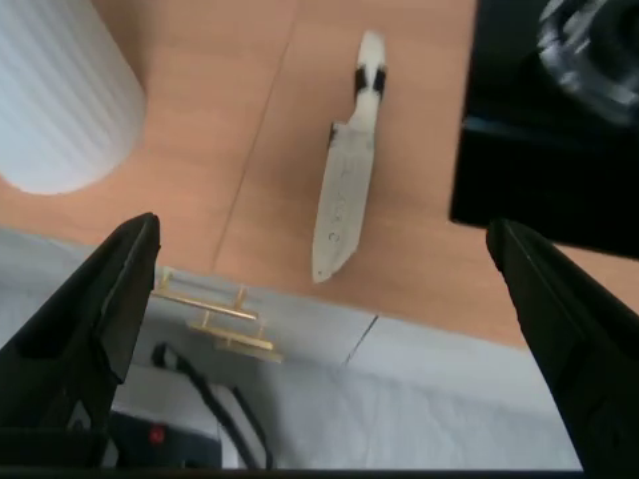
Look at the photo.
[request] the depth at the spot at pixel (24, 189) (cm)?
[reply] 38.8 cm.
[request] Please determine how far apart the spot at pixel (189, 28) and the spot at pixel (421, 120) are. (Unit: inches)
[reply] 11.0 in.
